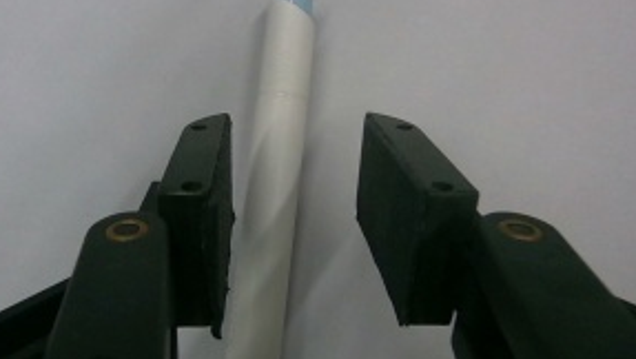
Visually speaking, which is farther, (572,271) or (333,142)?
(333,142)

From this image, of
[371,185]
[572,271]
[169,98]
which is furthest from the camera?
[169,98]

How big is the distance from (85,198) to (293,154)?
0.055 m

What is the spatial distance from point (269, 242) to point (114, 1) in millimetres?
80

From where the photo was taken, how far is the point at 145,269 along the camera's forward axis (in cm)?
6.3

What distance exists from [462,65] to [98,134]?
3.80 inches

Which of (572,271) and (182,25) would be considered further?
(182,25)

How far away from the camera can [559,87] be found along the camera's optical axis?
13.0cm

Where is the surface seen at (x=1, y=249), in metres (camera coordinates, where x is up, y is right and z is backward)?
(-0.018, -0.080, -0.113)

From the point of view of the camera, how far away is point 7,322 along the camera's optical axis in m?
0.063

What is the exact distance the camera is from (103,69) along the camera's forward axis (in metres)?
0.123

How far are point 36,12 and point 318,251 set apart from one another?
0.101m

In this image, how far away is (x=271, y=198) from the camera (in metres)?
0.110

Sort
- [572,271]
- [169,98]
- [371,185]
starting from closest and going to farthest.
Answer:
[572,271], [371,185], [169,98]

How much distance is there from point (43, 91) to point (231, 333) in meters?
0.081

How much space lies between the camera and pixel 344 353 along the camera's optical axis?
11.5 cm

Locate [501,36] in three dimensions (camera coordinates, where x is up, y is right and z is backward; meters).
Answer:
(0.037, 0.048, -0.131)

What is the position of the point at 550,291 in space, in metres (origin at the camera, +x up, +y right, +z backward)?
(-0.015, 0.030, -0.066)

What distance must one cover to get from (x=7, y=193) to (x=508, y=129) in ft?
0.424

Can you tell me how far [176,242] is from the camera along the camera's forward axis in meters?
0.075

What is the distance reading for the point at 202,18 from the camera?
0.417 ft

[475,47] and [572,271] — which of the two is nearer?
[572,271]

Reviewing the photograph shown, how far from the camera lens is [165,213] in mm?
74
